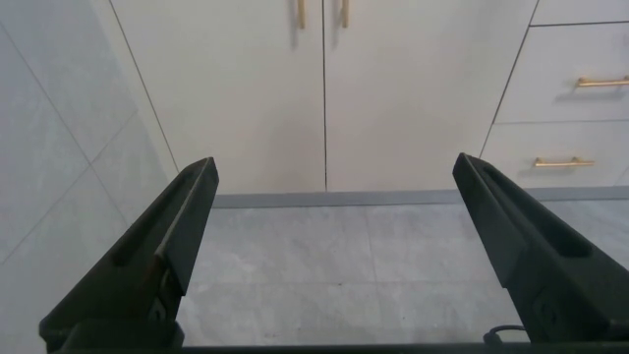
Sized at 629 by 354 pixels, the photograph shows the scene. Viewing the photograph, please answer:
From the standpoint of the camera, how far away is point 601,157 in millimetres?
874

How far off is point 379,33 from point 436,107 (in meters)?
0.229

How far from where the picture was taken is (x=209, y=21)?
2.047 feet

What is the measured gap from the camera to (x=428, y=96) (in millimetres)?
739

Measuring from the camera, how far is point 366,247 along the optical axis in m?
0.930

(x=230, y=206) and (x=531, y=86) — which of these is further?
(x=230, y=206)

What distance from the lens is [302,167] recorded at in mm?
881

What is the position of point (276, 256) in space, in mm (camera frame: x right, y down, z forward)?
(-103, 211, 910)

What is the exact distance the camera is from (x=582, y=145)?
2.757ft

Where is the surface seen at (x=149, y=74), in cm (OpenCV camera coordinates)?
(-35.4, -23.3, 69.2)

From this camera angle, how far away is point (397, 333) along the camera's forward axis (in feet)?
2.410

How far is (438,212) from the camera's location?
1.020m

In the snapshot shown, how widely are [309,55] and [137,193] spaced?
0.499 m

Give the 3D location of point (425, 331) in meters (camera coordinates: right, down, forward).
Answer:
(0.258, 0.347, 0.736)

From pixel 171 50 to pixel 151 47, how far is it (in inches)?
1.56

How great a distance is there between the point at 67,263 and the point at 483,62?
2.907ft

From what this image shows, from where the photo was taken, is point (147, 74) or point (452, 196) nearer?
point (147, 74)

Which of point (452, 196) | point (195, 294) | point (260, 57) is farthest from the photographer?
point (452, 196)

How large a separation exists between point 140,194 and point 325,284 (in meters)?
0.508

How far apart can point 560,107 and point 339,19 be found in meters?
0.576

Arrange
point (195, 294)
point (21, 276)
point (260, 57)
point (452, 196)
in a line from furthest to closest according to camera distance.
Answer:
1. point (452, 196)
2. point (195, 294)
3. point (260, 57)
4. point (21, 276)

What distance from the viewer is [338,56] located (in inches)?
26.59

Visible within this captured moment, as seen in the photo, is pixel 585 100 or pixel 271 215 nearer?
pixel 585 100
